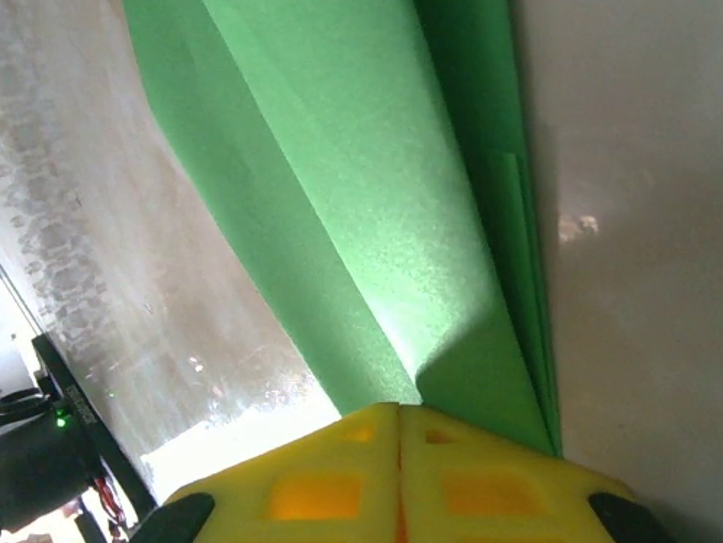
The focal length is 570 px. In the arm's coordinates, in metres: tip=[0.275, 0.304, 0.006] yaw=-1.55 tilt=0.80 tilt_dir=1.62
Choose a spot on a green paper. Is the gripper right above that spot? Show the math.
Green paper: at (289, 82)
Spot straight below the gripper: (412, 433)
Gap right in the image ~ -0.019 m
Gap up in the image ~ 0.055 m
Image right, in the arm's axes = (cos(yaw), sin(yaw)) = (cos(-1.55), sin(-1.55)) = (0.021, -1.000)
Image up, in the arm's axes = (-sin(yaw), cos(yaw)) = (1.000, 0.021)
Move = gap right * image right + gap up * image up = -0.019 * (0.021, -1.000) + 0.055 * (1.000, 0.021) = (0.055, 0.020) m
Goal = tip + move = (0.275, 0.304) + (0.055, 0.020) = (0.330, 0.324) m
Length of the move = sqrt(0.055**2 + 0.020**2) = 0.059 m
Lined up (within 0.02 m)? 0.059 >= 0.02, so no
